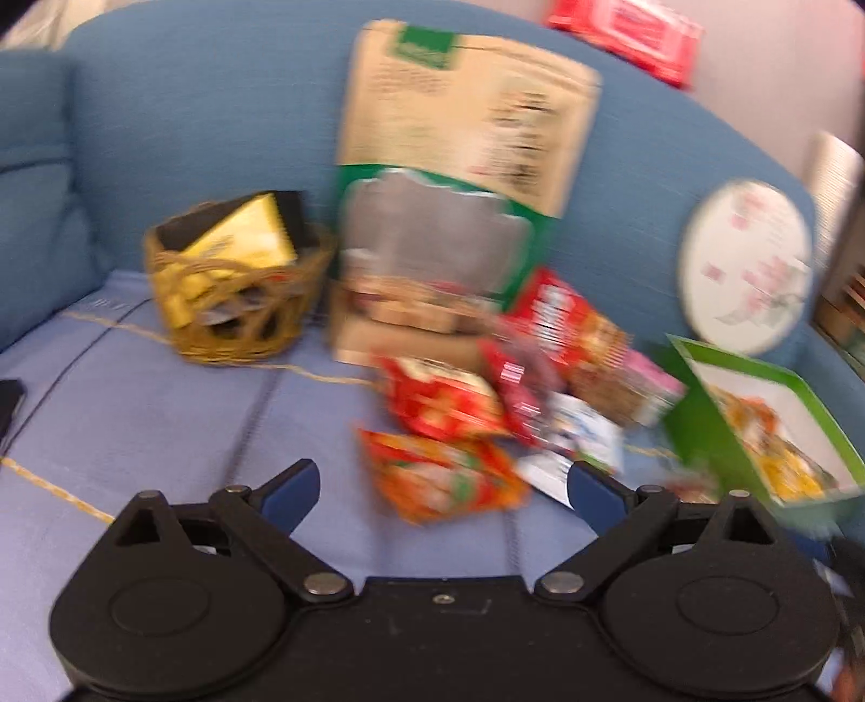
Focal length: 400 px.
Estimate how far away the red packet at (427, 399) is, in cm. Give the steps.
Real span ≈ 7.5 cm
Edges: (383, 395), (502, 406)
Apparent span = √((502 - 383)² + (406 - 395)²) = 120 px
Distance from the camera = focal length × real span / apparent span = 400 × 7.5 / 120 = 25.0 cm
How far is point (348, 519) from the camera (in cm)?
19.2
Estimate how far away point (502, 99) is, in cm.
25.4
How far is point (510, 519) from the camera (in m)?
0.23
